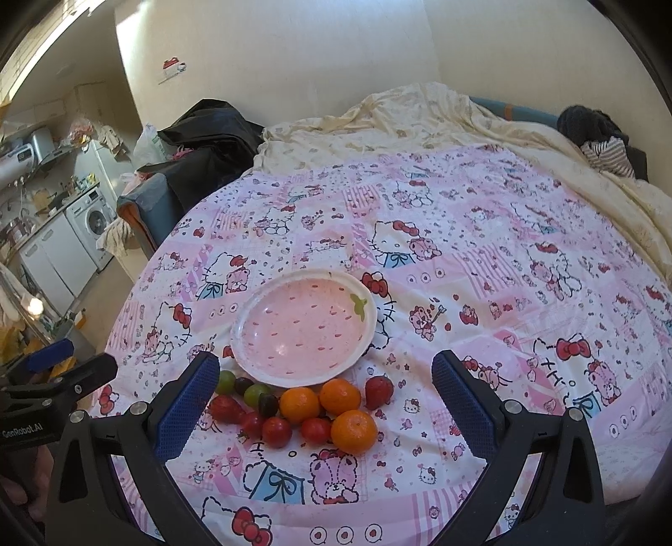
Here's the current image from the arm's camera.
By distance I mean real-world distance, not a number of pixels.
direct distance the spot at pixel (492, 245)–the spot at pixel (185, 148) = 129.5cm
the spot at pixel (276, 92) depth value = 126.7cm
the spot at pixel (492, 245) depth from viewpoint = 36.6cm
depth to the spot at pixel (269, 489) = 17.6cm
